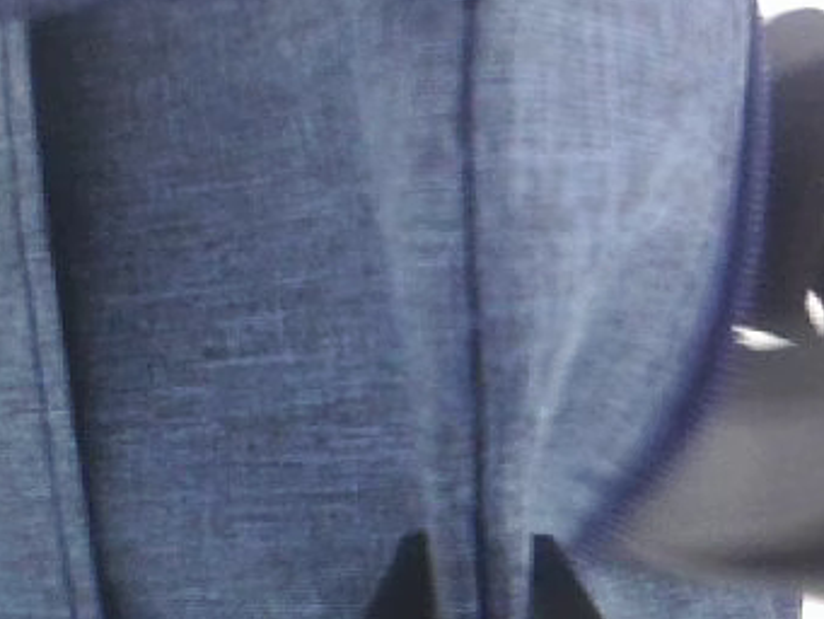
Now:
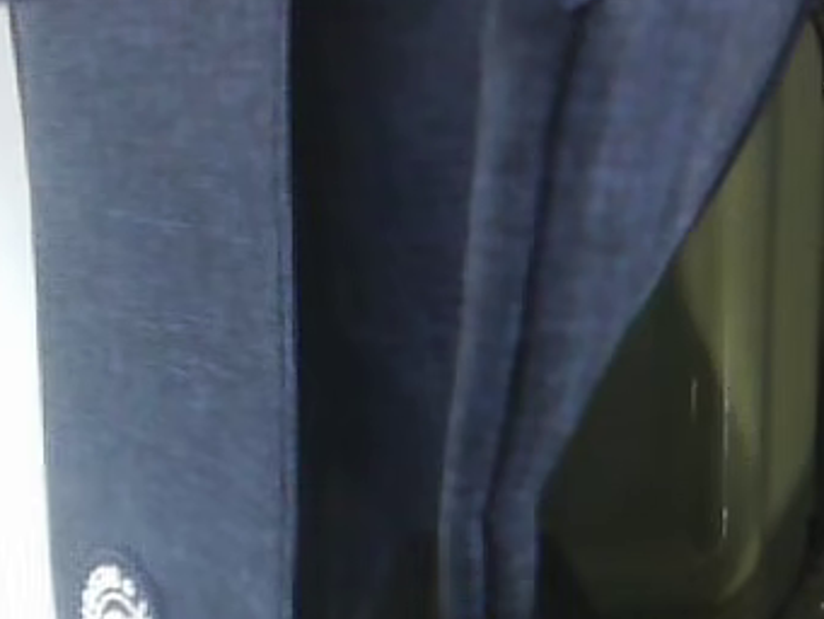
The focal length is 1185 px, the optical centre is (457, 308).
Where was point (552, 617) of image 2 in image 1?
on the gripper
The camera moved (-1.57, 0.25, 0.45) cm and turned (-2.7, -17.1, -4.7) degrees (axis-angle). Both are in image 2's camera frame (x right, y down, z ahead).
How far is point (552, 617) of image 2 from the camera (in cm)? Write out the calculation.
Match in image 1: it moves with the camera, so can't triangulate
Depth by eye: about 9.7 cm
